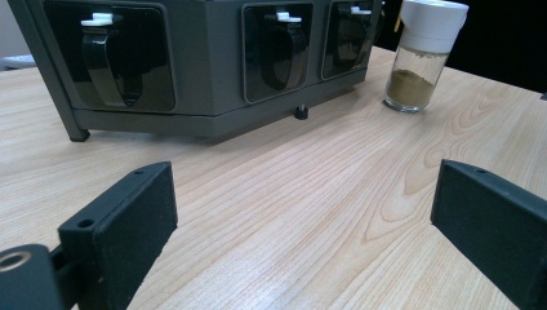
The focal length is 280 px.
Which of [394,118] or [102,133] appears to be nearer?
[102,133]

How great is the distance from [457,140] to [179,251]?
332 millimetres

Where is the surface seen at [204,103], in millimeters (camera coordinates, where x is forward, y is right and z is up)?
(239, -59, 44)

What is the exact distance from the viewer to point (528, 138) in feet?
1.166

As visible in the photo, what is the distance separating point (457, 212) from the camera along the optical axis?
0.286ft

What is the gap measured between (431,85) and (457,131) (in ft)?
0.220

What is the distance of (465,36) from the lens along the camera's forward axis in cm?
69.1

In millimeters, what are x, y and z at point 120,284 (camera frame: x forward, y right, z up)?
(65, -36, -30)

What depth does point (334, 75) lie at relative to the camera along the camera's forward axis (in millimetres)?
352

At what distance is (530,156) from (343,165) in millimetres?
233

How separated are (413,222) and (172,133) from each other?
8.62 inches

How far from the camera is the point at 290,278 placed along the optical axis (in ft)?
0.552

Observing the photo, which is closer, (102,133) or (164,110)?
(164,110)

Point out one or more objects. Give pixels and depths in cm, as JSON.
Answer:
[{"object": "white-capped spice jar", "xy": [423, 54], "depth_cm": 34.2}]

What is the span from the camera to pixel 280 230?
7.79 inches

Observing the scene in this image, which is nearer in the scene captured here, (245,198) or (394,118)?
(245,198)

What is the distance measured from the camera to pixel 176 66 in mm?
222

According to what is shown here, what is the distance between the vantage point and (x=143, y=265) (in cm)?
7.6
